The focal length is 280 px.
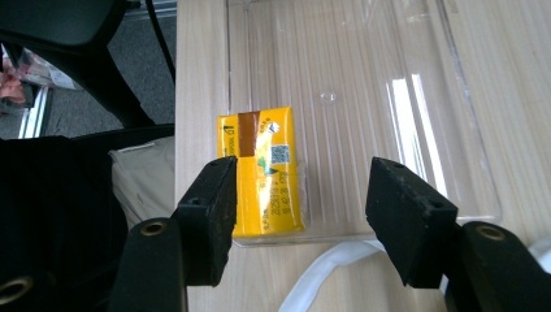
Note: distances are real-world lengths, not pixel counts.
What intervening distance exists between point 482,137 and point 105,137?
1.774 feet

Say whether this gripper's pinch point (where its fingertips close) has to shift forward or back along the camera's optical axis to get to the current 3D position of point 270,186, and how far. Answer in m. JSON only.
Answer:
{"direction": "forward", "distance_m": 0.023}

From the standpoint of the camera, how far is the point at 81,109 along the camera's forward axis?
1.046 metres

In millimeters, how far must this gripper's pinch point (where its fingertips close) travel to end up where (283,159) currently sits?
27

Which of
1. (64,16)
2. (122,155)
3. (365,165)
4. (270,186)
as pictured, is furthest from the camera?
(122,155)

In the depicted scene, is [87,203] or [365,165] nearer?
[365,165]

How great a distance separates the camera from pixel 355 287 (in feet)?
0.732

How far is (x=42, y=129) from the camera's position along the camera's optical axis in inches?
40.51

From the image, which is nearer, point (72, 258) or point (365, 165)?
point (365, 165)

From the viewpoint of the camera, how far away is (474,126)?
0.812ft

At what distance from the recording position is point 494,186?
23.2cm

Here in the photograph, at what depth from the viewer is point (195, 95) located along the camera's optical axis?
0.285 m

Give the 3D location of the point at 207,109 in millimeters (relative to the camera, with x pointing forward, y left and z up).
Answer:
(279, 67, 45)

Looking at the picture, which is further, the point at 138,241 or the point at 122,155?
the point at 122,155

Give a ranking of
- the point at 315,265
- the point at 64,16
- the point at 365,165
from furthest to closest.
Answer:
1. the point at 64,16
2. the point at 365,165
3. the point at 315,265

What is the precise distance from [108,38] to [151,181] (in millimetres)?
167

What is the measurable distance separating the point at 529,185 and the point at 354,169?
0.141 metres

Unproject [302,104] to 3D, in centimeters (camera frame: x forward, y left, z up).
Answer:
(27.2, -2.6, 4.9)

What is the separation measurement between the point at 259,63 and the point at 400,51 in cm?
14.1

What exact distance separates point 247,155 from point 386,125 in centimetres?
16.6

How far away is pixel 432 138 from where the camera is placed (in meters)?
0.249

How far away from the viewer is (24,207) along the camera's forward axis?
0.284 metres

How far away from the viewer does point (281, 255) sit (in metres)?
0.235

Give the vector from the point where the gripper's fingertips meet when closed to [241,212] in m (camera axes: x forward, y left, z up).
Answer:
(0.023, 0.025, -0.020)

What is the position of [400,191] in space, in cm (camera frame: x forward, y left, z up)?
(8.0, -3.5, -1.0)

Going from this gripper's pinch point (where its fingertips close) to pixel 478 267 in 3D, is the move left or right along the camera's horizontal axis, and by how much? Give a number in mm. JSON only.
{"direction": "right", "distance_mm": 32}

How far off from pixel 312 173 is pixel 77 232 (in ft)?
0.837
